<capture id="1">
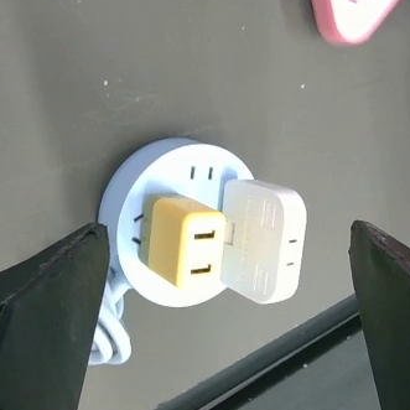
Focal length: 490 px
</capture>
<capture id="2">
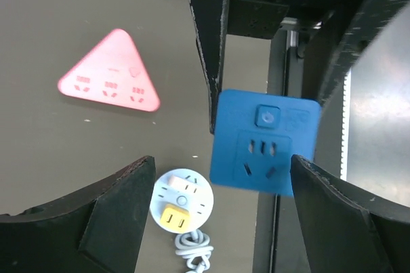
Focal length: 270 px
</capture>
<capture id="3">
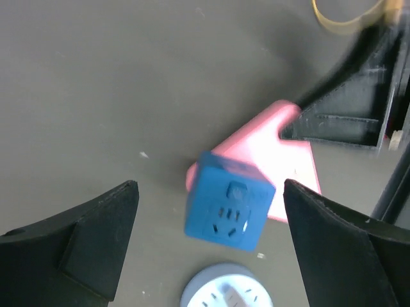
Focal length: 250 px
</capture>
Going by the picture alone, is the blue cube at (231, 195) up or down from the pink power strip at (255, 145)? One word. Down.
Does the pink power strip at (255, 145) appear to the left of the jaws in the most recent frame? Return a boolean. False
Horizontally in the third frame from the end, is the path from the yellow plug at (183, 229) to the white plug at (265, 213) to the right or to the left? Right.
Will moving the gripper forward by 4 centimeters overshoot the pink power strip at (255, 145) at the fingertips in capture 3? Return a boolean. False
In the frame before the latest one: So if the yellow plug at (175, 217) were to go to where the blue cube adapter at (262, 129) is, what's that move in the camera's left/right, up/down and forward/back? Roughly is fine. Right 9 centimeters / up 12 centimeters / back 22 centimeters.
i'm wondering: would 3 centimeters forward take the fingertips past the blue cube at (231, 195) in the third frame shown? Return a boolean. True
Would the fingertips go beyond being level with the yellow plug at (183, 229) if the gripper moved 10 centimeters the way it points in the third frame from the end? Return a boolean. True
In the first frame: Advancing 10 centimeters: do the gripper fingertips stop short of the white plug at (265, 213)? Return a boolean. False
